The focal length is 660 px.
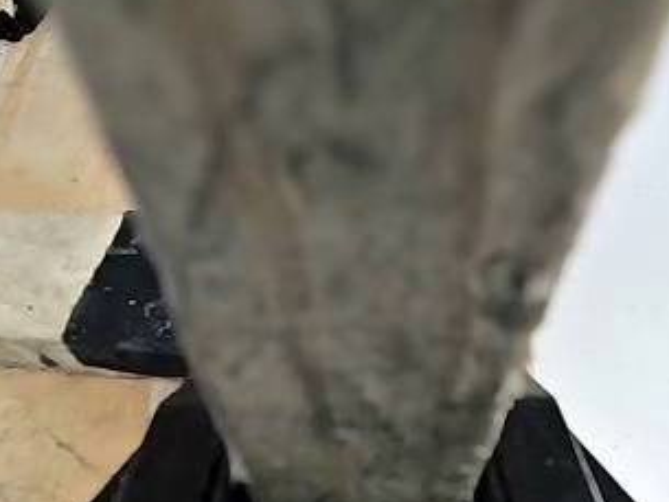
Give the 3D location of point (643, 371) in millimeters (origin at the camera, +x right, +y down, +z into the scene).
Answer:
(47, 18, 99)

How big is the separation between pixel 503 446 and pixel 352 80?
1.59 inches

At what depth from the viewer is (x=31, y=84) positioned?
0.174m

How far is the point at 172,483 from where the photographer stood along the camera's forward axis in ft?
0.202

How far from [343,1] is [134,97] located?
0.014 meters

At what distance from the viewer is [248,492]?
0.220ft

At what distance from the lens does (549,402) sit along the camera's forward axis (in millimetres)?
72

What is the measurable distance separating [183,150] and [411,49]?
0.016 meters

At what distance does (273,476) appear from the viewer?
62 mm

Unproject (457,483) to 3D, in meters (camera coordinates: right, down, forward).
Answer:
(0.012, 0.023, 0.062)

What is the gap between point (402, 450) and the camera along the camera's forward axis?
5.8cm

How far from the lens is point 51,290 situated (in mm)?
110

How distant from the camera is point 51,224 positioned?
0.118m

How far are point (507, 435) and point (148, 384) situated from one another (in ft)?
0.200

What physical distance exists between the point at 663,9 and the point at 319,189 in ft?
0.076

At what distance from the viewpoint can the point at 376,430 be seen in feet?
0.185

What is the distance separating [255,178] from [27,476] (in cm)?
7.9

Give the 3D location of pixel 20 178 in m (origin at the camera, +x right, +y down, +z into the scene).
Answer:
(-0.070, -0.016, 0.155)
